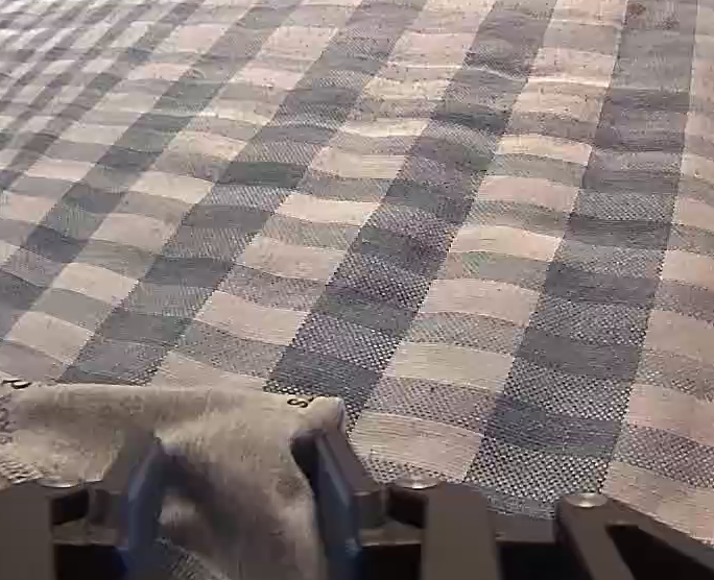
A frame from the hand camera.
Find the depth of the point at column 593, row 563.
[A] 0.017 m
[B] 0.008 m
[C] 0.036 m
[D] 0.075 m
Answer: D
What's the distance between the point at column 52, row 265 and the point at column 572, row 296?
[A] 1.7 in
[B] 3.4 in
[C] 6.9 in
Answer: C
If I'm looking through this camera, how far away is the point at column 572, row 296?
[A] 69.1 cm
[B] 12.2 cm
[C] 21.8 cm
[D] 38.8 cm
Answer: C
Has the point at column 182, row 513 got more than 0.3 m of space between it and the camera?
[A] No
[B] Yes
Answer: A
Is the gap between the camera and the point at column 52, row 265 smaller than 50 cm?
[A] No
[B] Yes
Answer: B
